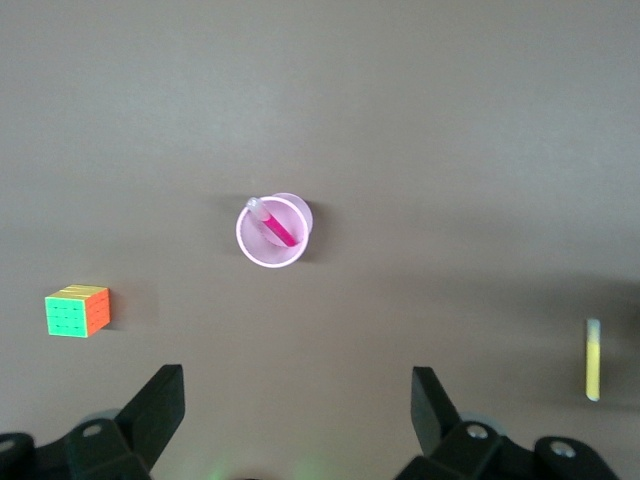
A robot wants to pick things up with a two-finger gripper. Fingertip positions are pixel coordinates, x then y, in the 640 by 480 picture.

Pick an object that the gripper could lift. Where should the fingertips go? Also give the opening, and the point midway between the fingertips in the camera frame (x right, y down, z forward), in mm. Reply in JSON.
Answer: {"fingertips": [[297, 194], [298, 261]], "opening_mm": 90, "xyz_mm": [-33, -21, 511]}

